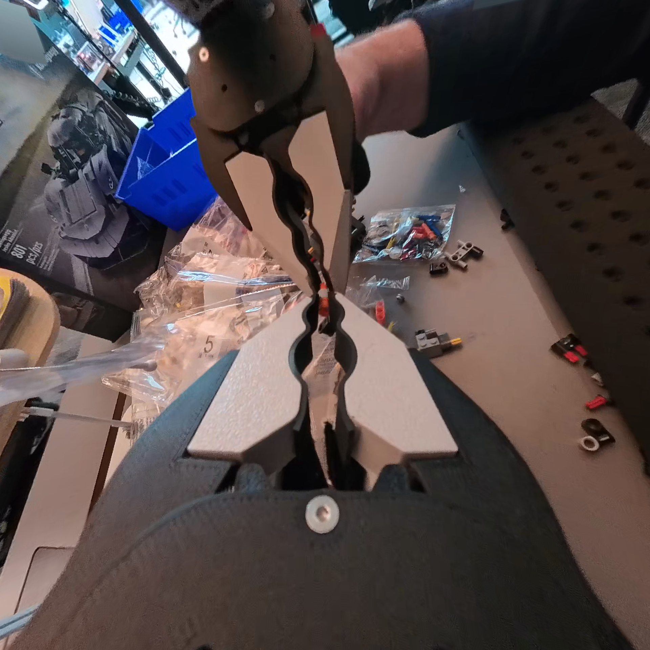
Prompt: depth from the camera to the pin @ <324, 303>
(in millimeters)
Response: ~138 mm.

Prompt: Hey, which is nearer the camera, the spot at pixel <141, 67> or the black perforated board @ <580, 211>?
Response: The black perforated board @ <580, 211>.

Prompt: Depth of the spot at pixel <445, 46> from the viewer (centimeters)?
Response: ~20.6 cm.

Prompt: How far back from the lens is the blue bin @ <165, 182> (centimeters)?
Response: ~42.1 cm.

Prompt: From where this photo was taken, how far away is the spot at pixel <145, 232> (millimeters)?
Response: ~492 mm.

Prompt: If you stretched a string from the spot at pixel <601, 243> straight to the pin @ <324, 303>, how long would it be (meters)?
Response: ~0.198 m.

